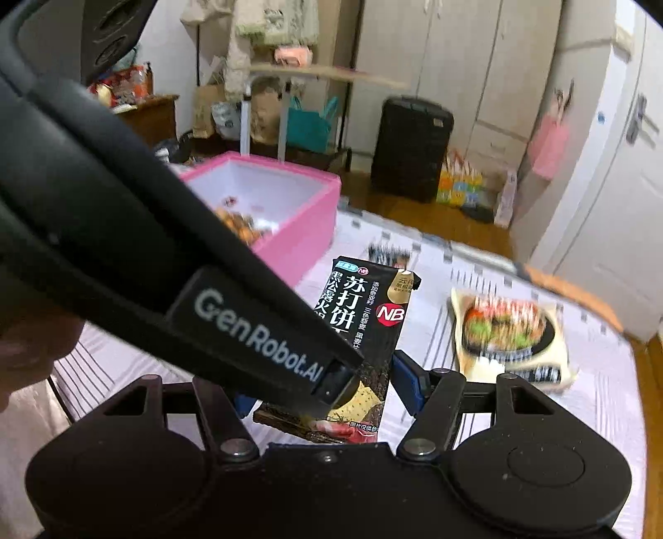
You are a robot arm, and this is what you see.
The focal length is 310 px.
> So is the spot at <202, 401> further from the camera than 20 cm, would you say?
no
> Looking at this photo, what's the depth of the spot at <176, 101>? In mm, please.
1416 mm
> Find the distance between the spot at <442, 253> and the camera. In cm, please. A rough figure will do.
47 cm
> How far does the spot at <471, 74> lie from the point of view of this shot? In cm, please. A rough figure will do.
117 cm
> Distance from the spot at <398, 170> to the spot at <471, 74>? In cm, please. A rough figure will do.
68 cm
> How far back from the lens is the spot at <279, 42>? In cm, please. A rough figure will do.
110 cm
